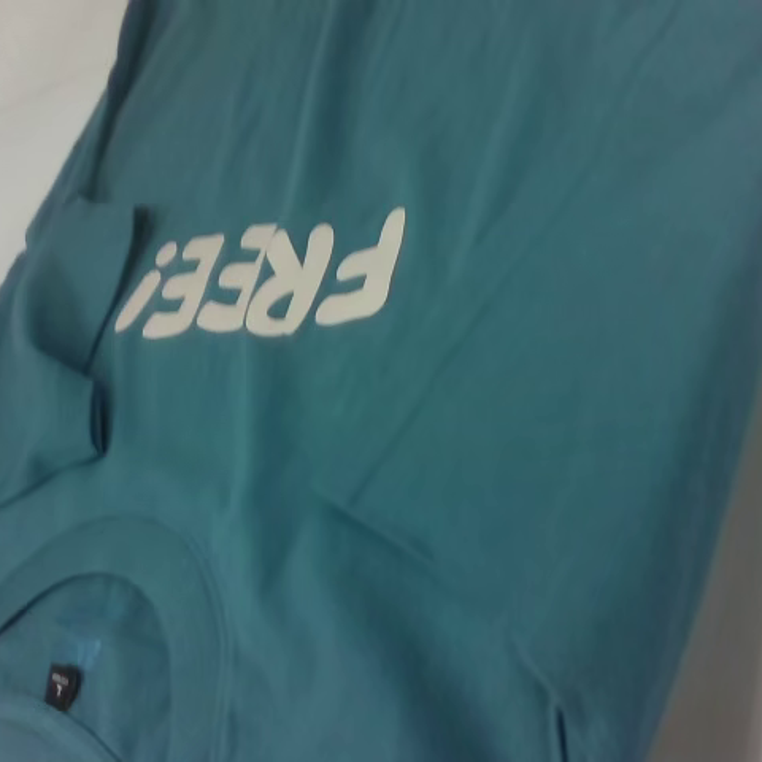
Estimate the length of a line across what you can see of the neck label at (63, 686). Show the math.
Real size ≈ 1.6 cm
Edge pixels: (58, 708), (68, 665)
Size in the image = √((68 − 58)² + (708 − 665)²) = 44 px
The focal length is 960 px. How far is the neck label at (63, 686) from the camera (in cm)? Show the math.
Depth = focal length × real size / size in the image = 960 × 1.6 / 44 = 34.9 cm
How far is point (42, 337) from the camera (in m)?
0.473
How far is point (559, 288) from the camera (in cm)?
29.2
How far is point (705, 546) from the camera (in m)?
0.226
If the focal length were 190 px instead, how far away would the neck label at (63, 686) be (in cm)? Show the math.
Depth = focal length × real size / size in the image = 190 × 1.6 / 44 = 6.9 cm
